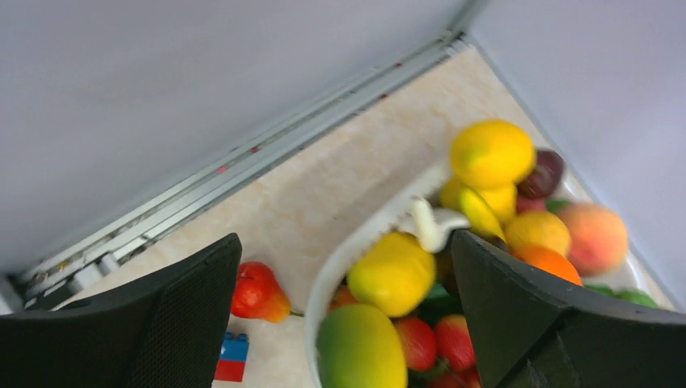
If the orange-pink peach @ column 599, row 234 were packed so it is in the same image column as the yellow fruit @ column 492, row 149, would that mean pushing it left?
Yes.
In the camera's image, would moving the yellow fruit @ column 492, row 149 straight to the left head it toward the orange-pink peach @ column 599, row 234?
No.
